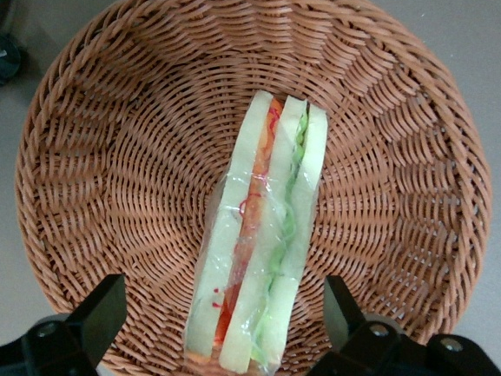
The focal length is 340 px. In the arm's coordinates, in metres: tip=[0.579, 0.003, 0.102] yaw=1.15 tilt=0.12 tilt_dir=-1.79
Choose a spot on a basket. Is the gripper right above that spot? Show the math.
Basket: at (103, 133)
Going straight down, the gripper lands at: (227, 279)
Gap right in the image ≈ -0.105 m
Gap up in the image ≈ 0.065 m
Image right, in the arm's axes = (cos(yaw), sin(yaw)) = (cos(1.15), sin(1.15)) = (0.408, 0.913)
Image up, in the arm's axes = (-sin(yaw), cos(yaw)) = (-0.913, 0.408)
Move = gap right × image right + gap up × image up = -0.105 × (0.408, 0.913) + 0.065 × (-0.913, 0.408) = (-0.102, -0.069) m
Target = tip + move = (0.579, 0.003) + (-0.102, -0.069) = (0.477, -0.066) m
Length of the move = √((-0.102)² + (-0.069)²) = 0.123 m
Lined up (within 0.02 m)? 0.123 ≥ 0.02, so no
